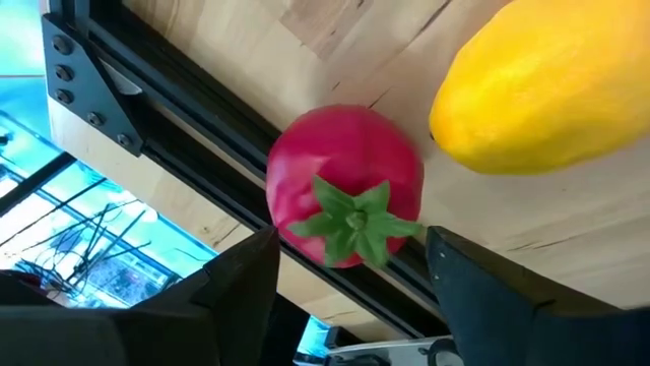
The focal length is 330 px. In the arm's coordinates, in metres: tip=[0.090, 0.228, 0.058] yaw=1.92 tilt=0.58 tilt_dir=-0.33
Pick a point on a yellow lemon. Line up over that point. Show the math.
Yellow lemon: at (548, 93)
Going straight down, the gripper lands at: (364, 226)
Error right in the image: about 0.038 m
Error up in the image: about 0.050 m
Image right, in the arm's axes = (cos(yaw), sin(yaw)) = (cos(1.92), sin(1.92)) = (-0.342, 0.940)
Image up, in the arm's axes = (-sin(yaw), cos(yaw)) = (-0.940, -0.342)
Move = error right * image right + error up * image up = 0.038 * (-0.342, 0.940) + 0.050 * (-0.940, -0.342) = (-0.060, 0.019) m
New position = tip + move = (0.090, 0.228) + (-0.060, 0.019) = (0.030, 0.247) m
Distance to move = sqrt((-0.060)^2 + 0.019^2) = 0.063 m
Lined up before moving (within 0.02 m)? 0.063 >= 0.02, so no
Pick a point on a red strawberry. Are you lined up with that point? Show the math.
Red strawberry: at (345, 198)
Going straight down, the gripper lands at: (364, 226)
Error right in the image: about -0.008 m
Error up in the image: about 0.009 m
Image right, in the arm's axes = (cos(yaw), sin(yaw)) = (cos(1.92), sin(1.92)) = (-0.342, 0.940)
Image up, in the arm's axes = (-sin(yaw), cos(yaw)) = (-0.940, -0.342)
Move = error right * image right + error up * image up = -0.008 * (-0.342, 0.940) + 0.009 * (-0.940, -0.342) = (-0.006, -0.011) m
New position = tip + move = (0.090, 0.228) + (-0.006, -0.011) = (0.084, 0.217) m
Distance to move = sqrt((-0.006)^2 + (-0.011)^2) = 0.013 m
Lined up (within 0.02 m)? 0.013 < 0.02, so yes
